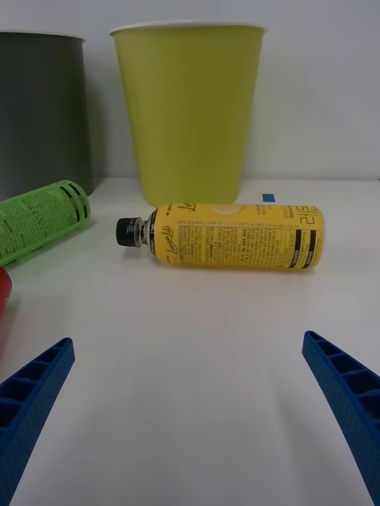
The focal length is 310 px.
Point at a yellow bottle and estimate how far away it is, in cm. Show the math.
Position in the image: (233, 236)
Endpoints: (116, 232), (323, 238)
Span in the image = √((323 − 116)² + (238 − 232)²) = 207 px
True span ≈ 20.5 cm
Distance = focal length × true span / span in the image = 310 × 20.5 / 207 = 30.7 cm
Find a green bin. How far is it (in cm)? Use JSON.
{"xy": [189, 119], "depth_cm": 38.8}
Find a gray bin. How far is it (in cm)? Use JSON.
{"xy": [43, 111], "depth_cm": 42.3}
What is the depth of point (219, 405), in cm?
19.6
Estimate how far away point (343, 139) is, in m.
0.556
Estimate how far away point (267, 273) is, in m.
0.321
